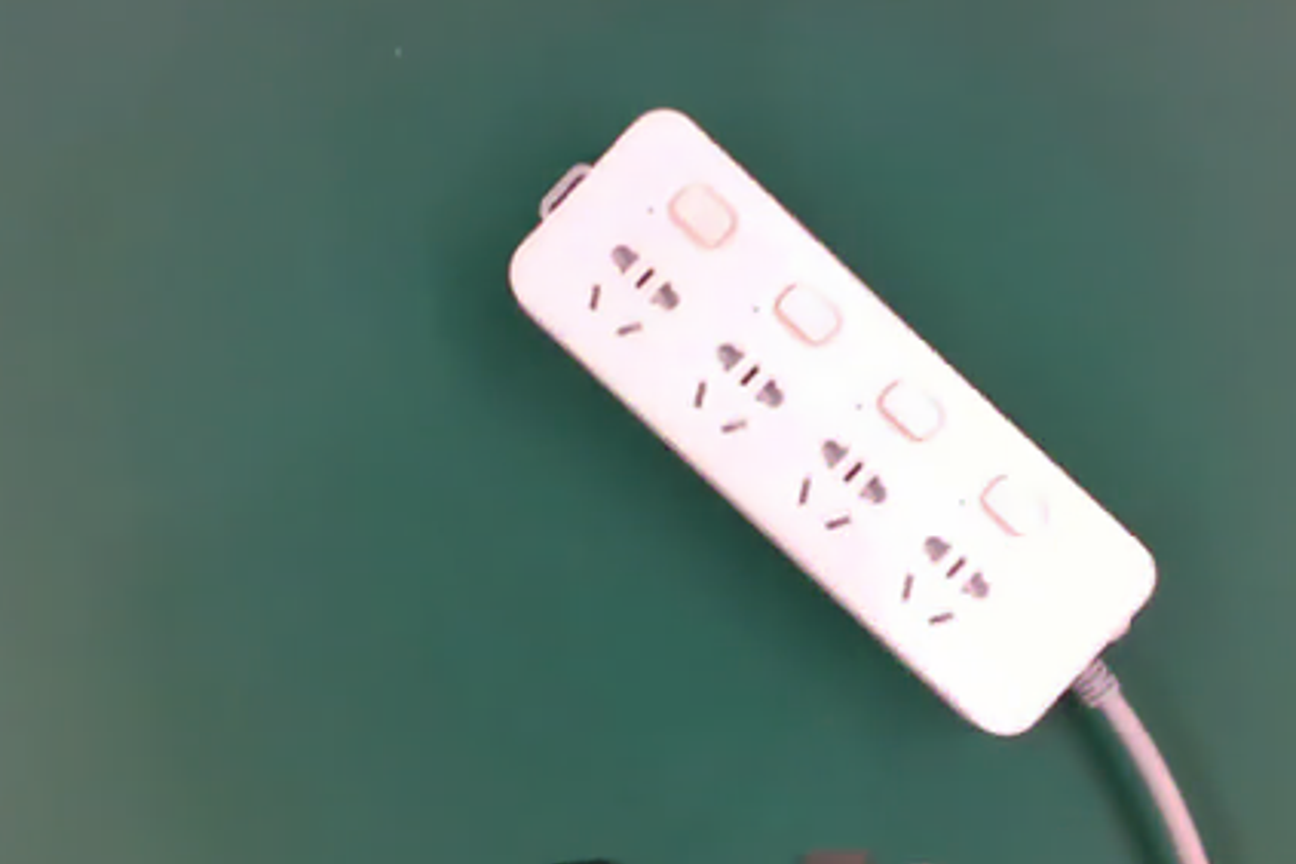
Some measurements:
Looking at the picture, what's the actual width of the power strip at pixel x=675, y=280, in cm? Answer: 7.2 centimeters
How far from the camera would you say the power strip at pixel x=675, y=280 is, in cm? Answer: 40.7 centimeters
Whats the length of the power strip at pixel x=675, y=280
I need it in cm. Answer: 21.1 centimeters
